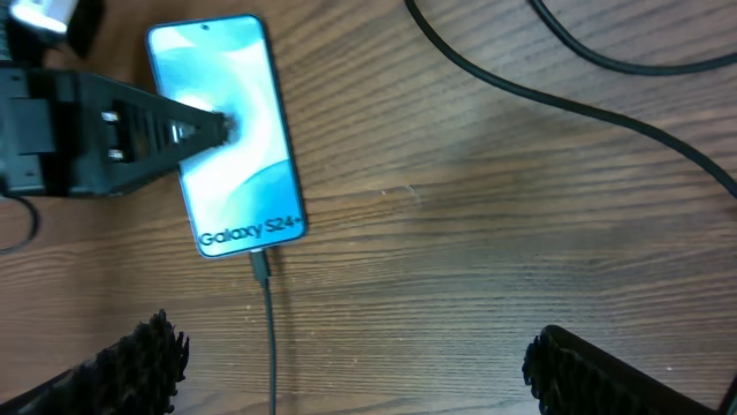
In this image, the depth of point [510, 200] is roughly 0.22 m.
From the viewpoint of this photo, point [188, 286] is 0.33 m away.
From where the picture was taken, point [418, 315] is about 0.26 m away.
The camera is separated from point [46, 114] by 0.19 m.
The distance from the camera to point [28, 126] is 0.19 m.
